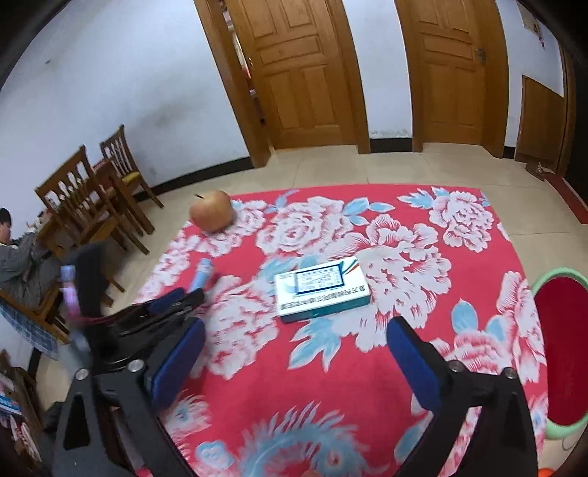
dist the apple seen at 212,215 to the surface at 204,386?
About 242 millimetres
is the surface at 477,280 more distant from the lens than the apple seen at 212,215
No
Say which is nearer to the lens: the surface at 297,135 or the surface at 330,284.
The surface at 330,284
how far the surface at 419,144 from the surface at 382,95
About 506 millimetres
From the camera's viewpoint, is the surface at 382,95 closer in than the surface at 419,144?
Yes
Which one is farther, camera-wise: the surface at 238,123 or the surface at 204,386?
The surface at 238,123
